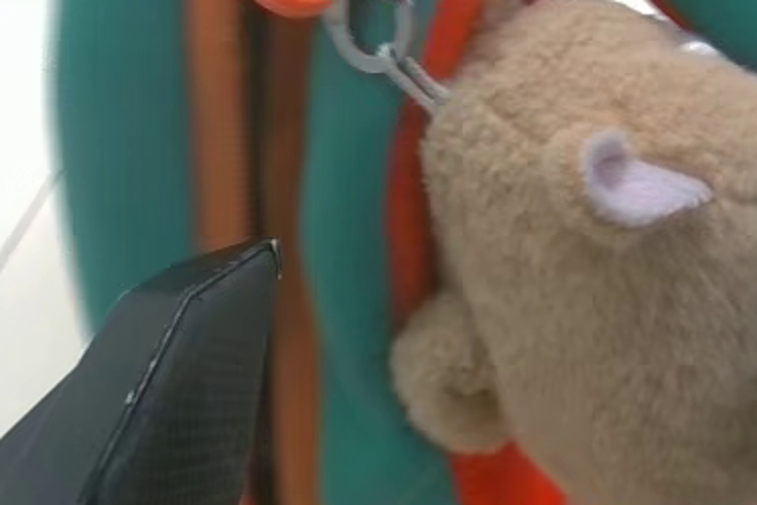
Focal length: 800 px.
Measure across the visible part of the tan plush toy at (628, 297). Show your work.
Physical size ≈ 6.0 cm
Endpoints: (550, 475), (731, 64)
Size in the image = √((731 − 550)² + (475 − 64)²) = 449 px
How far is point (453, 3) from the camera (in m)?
0.108
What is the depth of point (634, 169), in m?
0.093
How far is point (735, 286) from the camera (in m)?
0.093
